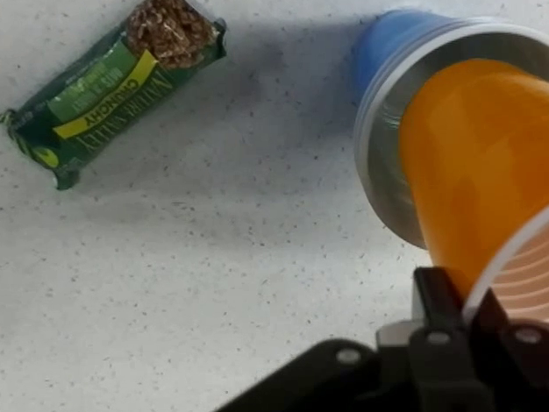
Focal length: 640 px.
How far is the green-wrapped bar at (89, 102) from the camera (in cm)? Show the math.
Real span ≈ 11.9 cm
Opposite edges: (28, 155), (198, 10)
Span in the image = √((198 − 28)² + (155 − 10)²) = 223 px
Depth = focal length × real span / span in the image = 640 × 11.9 / 223 = 34.2 cm
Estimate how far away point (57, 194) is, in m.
0.372
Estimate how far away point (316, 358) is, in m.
0.121
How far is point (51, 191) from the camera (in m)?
0.371
